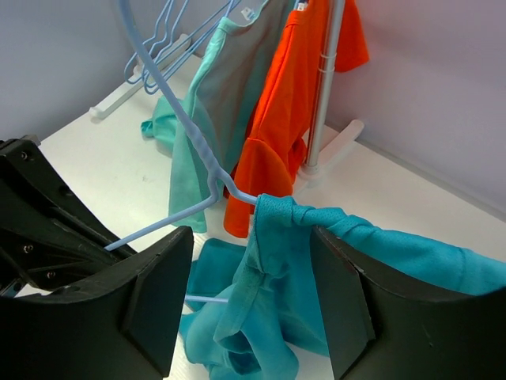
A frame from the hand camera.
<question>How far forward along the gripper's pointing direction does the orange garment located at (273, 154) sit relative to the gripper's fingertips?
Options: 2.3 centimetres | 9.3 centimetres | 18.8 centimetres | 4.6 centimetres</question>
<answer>18.8 centimetres</answer>
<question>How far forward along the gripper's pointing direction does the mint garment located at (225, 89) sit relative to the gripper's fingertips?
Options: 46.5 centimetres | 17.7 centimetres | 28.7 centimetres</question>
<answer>28.7 centimetres</answer>
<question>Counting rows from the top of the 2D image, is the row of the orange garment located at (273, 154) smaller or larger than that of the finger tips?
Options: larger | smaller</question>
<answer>smaller</answer>
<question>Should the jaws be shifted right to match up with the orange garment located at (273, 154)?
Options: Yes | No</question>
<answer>Yes</answer>
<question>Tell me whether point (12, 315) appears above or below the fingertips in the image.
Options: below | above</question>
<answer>below</answer>
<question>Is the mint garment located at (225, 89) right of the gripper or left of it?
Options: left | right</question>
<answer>left</answer>
